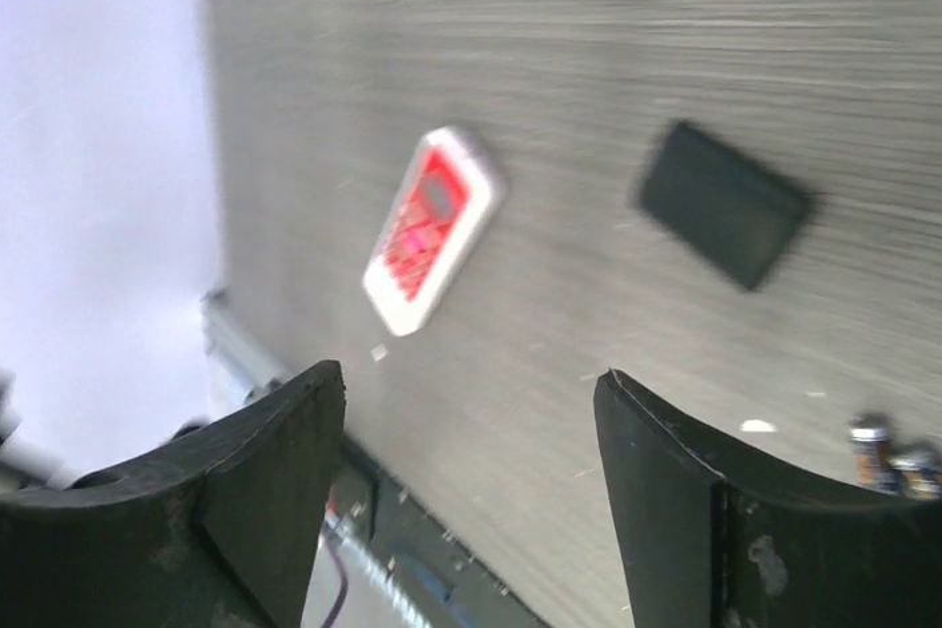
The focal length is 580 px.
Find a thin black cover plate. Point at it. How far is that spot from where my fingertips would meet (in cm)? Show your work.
Where the fingertips would meet: at (468, 374), depth ~ 14.9 cm
Thin black cover plate: at (726, 203), depth ~ 20.4 cm
Forward = object depth - fingertip depth = 20.4 - 14.9 = 5.5 cm
Right of the fingertips ~ 9.0 cm
Down from the fingertips ~ -5.4 cm
Distance = sqrt(forward**2 + right**2 + down**2) = sqrt(5.5**2 + 9.0**2 + (-5.4)**2) = 11.8 cm
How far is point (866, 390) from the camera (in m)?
0.19
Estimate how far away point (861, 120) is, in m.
0.18
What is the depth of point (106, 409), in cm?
70.1
